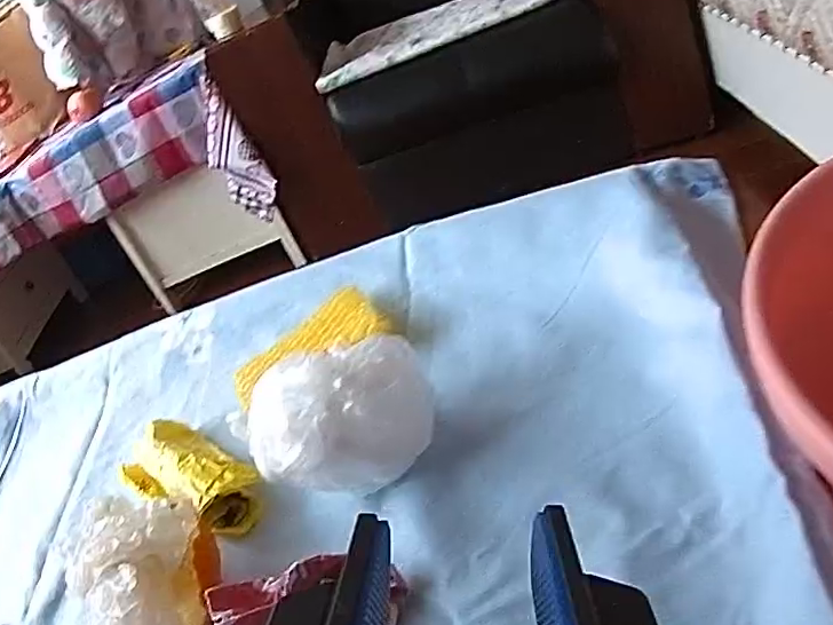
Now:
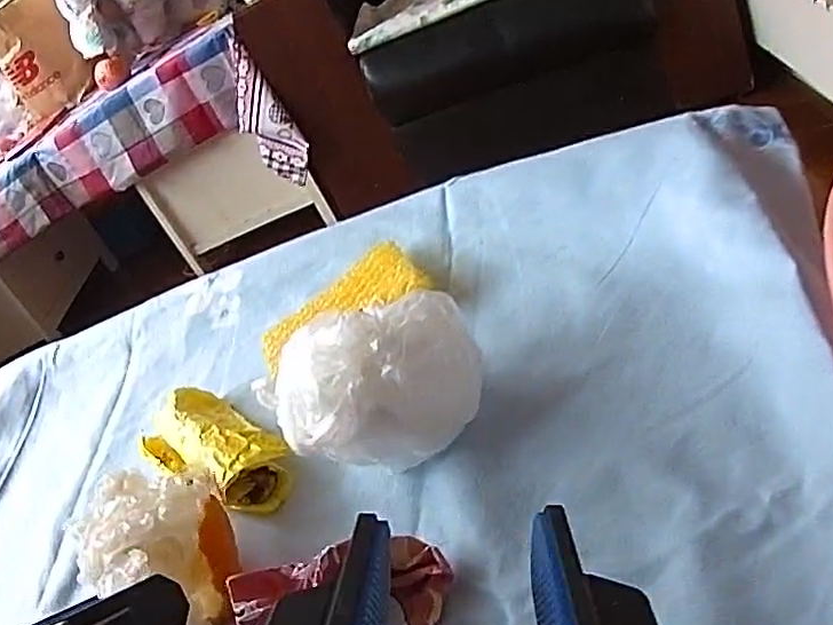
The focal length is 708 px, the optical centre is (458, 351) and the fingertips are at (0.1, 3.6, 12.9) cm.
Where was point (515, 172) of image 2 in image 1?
[470, 221]
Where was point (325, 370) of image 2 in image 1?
[294, 405]
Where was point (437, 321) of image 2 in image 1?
[393, 362]
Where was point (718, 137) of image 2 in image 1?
[657, 190]
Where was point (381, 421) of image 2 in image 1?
[344, 451]
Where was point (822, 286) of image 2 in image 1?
[740, 330]
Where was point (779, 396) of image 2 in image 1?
[701, 429]
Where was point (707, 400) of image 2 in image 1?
[637, 432]
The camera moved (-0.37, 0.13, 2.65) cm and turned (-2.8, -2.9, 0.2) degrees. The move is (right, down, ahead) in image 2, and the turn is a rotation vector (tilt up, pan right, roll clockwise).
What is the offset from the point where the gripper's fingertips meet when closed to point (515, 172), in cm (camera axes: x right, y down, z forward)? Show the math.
Same point in image 1: (470, 221)
Lens distortion: too large to triangulate
Depth by eye ≈ 34.3 cm
Right of the camera ≈ 2.8 cm
Down from the camera ≈ -8.9 cm
From the fingertips = (right, down, depth) - fingertips = (2.8, -8.9, 34.3) - (0.1, 3.6, 12.9) = (2.7, -12.5, 21.4) cm
Is that point where the fingertips would close? no
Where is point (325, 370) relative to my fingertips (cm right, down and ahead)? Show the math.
Same point in image 1: (294, 405)
Lens distortion: small
With the camera's turn undone = (294, 405) rotated by (2.8, 2.9, -0.2) degrees = (332, 370)
Shift in x = 332 - 325 = 7 px, too small to triangulate
Depth by eye ≈ 21.9 cm
Right of the camera = (x - centre x) × depth / focal length = (325 - 458) × 21.9 / 708 = -4.1 cm
Down from the camera = (y - centre y) × depth / focal length = (370 - 351) × 21.9 / 708 = 0.6 cm
From the fingertips = (right, down, depth) - fingertips = (-4.1, 0.6, 21.9) - (0.1, 3.6, 12.9) = (-4.2, -3.0, 9.0) cm
Is that point where the fingertips would close? no
